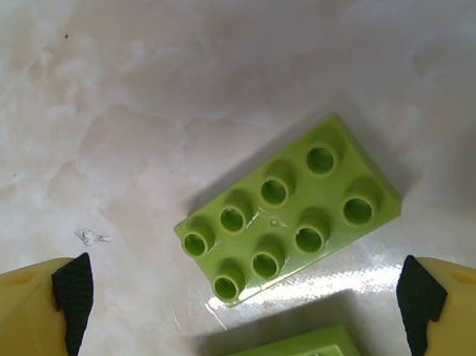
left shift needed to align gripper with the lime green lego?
no

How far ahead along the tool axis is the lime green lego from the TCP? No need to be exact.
approx. 1 in

